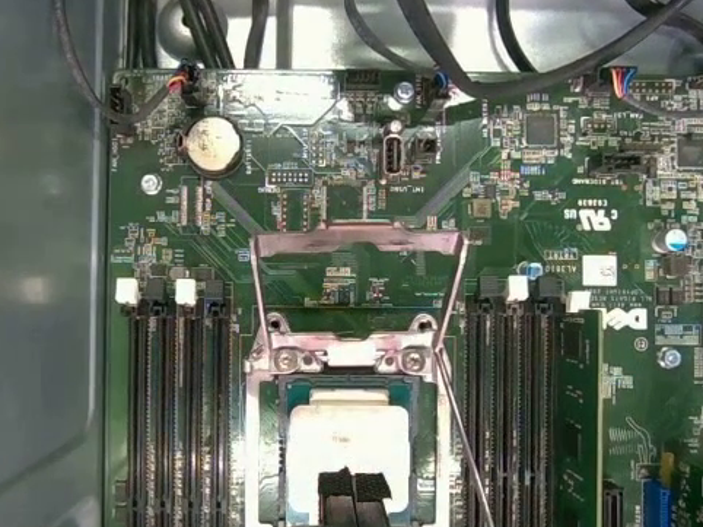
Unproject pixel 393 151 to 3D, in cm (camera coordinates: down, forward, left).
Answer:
(-4.0, 20.7, -1.4)

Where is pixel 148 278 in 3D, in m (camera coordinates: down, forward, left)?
(0.005, 0.195, 0.070)

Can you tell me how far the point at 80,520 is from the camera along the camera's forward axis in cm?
19.5

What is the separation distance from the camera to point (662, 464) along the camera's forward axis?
214 mm

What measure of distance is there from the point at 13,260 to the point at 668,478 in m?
0.228

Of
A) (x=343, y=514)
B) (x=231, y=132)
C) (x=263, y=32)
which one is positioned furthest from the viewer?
(x=263, y=32)

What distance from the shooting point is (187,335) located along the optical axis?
8.21 inches

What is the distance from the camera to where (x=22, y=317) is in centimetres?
15.5

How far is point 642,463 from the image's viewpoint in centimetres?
22.1

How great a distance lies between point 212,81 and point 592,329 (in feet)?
0.530

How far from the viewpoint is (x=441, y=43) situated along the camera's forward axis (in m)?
0.181

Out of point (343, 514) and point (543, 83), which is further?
point (543, 83)

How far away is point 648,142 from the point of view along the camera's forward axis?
0.224m

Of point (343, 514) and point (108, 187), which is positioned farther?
point (108, 187)

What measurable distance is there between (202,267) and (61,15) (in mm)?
94

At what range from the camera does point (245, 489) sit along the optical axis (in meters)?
0.210

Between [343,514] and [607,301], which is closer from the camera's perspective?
[343,514]

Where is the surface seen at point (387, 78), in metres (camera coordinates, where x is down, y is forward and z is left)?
(-0.070, 0.221, -0.013)

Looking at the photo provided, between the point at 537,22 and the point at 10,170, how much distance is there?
0.666 ft

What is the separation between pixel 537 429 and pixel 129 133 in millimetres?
188

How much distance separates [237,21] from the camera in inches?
9.22

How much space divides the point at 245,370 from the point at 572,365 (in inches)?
4.55

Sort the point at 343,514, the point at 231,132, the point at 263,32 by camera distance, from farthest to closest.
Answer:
the point at 263,32 > the point at 231,132 > the point at 343,514
